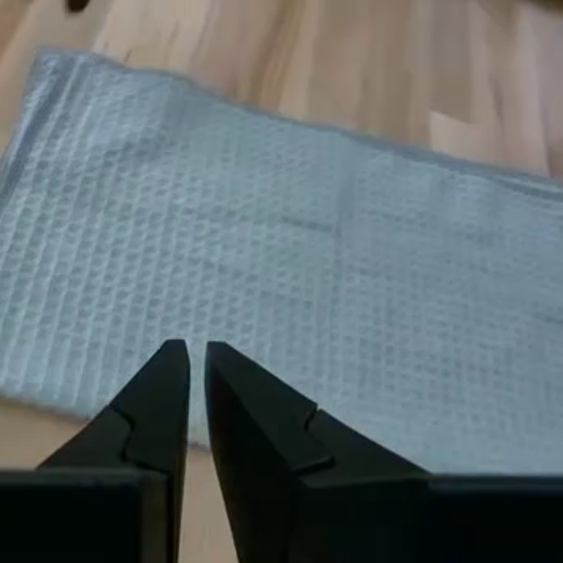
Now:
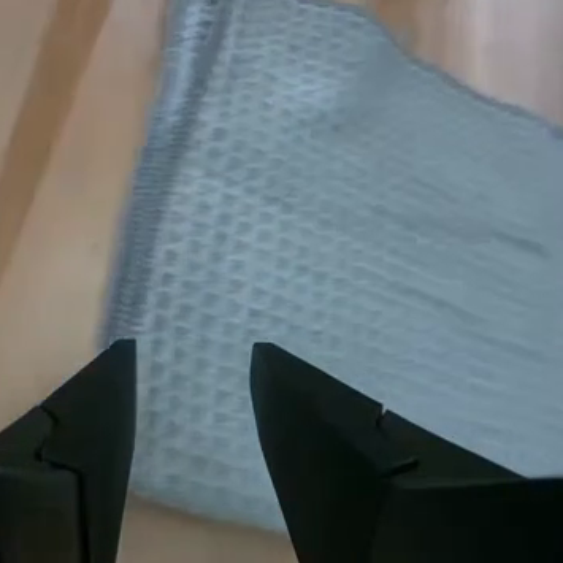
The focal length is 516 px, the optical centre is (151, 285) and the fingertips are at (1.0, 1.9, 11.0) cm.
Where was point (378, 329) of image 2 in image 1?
[162, 286]
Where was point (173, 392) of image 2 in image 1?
out of view
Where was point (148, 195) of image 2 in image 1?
out of view
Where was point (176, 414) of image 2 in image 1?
out of view
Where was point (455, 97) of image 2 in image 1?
[260, 123]
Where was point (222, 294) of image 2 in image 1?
[36, 265]
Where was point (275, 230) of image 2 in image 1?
[82, 224]
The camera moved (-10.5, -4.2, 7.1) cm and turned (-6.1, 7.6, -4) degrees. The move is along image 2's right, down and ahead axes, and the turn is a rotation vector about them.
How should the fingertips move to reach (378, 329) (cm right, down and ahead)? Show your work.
Same point in image 1: (162, 286)
Lens distortion: small
Without the rotation = (162, 286) rotated by (6.1, -7.6, 4) degrees = (95, 229)
Parallax in x = 95 - 378 = -283 px
Pixels from centre = 95 - 151 = -56 px
Depth = (focal length * move right - pixels from centre * move ahead) / parallax = (516 * (-10.5) - (-56) * 7.1) / (-283) = (-5418 - (-397.6)) / (-283) = -5020.4 / (-283) = 17.7 cm
Right of the camera = (x - centre x) * depth / focal length = (378 - 151) * 17.7 / 516 = 7.8 cm
Down from the camera = (y - centre y) * depth / focal length = (329 - 285) * 17.7 / 516 = 1.5 cm
From the fingertips = (right, down, depth) - fingertips = (7.8, 1.5, 17.7) - (1.0, 1.9, 11.0) = (6.8, -0.4, 6.7) cm
If I closed now, would that point be between the fingertips? no
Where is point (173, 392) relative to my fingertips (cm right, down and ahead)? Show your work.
Same point in image 1: out of view, so can't triangulate
Estimated depth ≈ 14.4 cm
Right of the camera = (x - centre x) * depth / focal length = (173 - 151) * 14.4 / 516 = 0.6 cm
Down from the camera = (y - centre y) * depth / focal length = (392 - 285) * 14.4 / 516 = 3.0 cm
From the fingertips = (right, down, depth) - fingertips = (0.6, 3.0, 14.4) - (1.0, 1.9, 11.0) = (-0.4, 1.1, 3.4) cm
If I closed now, would that point be between the fingertips? no
